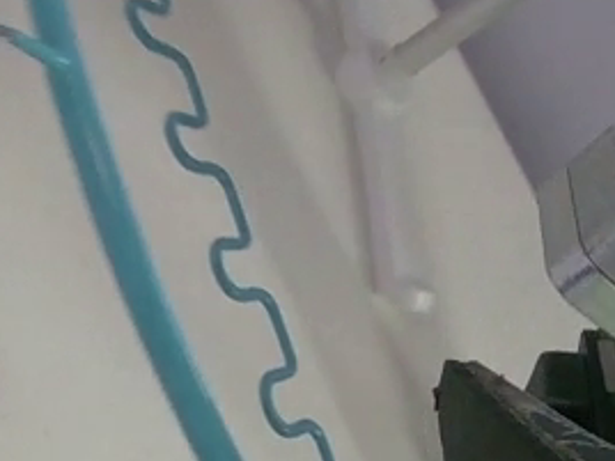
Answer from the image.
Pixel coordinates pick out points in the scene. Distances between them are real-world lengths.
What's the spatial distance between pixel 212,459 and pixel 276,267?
Approximately 36.0 centimetres.
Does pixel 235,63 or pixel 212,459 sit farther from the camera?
Pixel 235,63.
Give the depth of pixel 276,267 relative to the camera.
Maybe 61.3 centimetres.
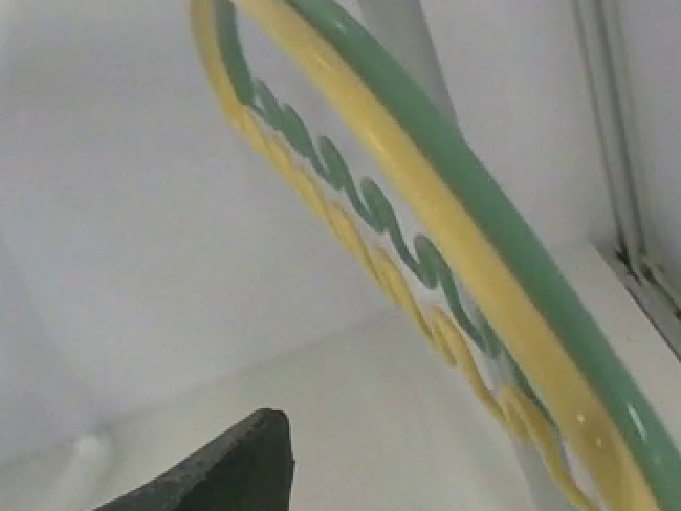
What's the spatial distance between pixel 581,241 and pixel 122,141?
Approximately 44.1 centimetres.
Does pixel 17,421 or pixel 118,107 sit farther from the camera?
Pixel 17,421.
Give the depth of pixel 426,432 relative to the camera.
Maybe 76.8 centimetres.
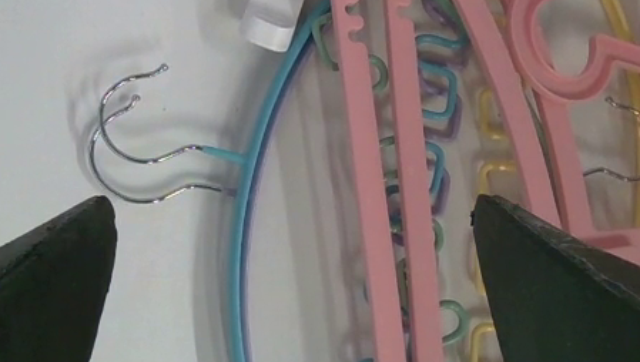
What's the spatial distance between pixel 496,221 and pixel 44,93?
Approximately 26.7 centimetres.
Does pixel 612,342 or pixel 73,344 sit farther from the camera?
Pixel 73,344.
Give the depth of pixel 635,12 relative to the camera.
Maybe 42.3 centimetres.
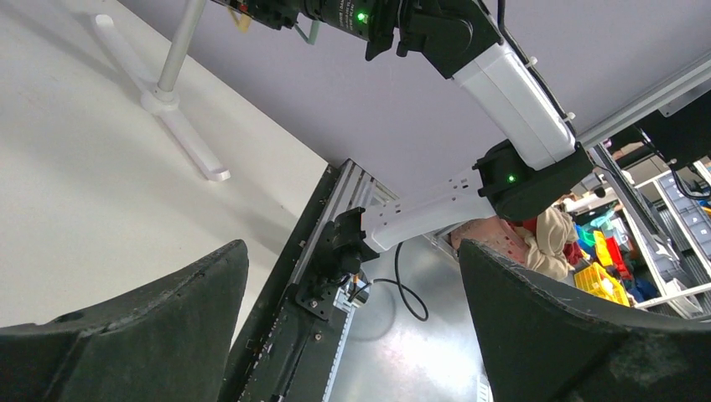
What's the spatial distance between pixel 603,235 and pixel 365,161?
Approximately 382.5 centimetres.
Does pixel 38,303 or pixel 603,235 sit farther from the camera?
Pixel 603,235.
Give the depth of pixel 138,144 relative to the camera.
Maybe 57.7 centimetres.
